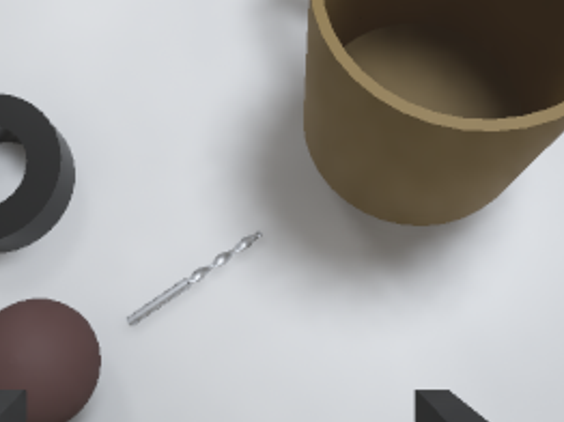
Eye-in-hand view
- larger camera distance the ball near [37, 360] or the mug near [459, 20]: mug
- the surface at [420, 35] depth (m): 0.287
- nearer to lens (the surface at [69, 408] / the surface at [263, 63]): surface at [69, 408]
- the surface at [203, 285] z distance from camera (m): 0.268
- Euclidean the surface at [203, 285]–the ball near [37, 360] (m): 0.068
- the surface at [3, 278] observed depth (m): 0.269
